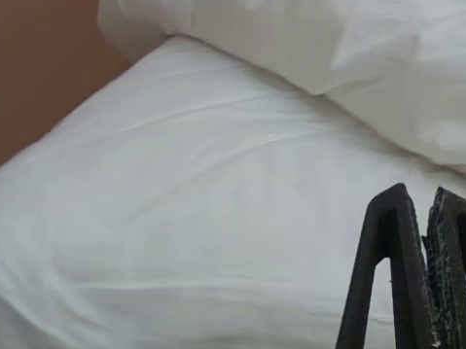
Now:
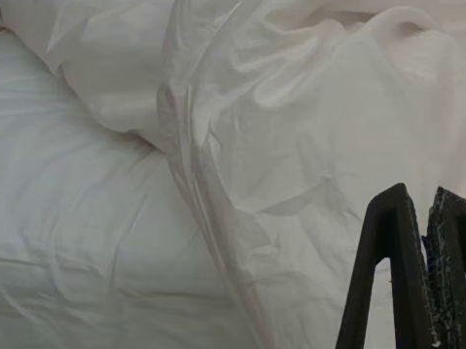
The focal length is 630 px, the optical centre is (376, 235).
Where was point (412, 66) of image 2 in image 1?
out of view
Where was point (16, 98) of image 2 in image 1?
[273, 119]
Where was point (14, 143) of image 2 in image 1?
[317, 175]
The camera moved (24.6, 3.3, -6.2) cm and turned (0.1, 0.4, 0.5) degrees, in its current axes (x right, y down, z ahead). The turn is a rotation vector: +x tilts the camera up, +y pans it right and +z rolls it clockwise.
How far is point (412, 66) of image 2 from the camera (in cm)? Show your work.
Match in image 1: out of view, so can't triangulate
Depth by eye ≈ 31.6 cm
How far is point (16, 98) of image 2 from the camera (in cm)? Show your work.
Match in image 1: (273, 119)
Lens distortion: small
With the camera's turn undone = (273, 119) rotated by (-0.1, -0.4, -0.5) degrees = (268, 121)
Parallax in x = 268 - 16 = 252 px
Pixels from centre = 268 - 376 = -108 px
Depth = (focal length × move right - pixels from centre × move ahead) / parallax = (630 × 24.6 - (-108) × (-6.2)) / 252 = (15498 - 669.6) / 252 = 14828.4 / 252 = 58.8 cm
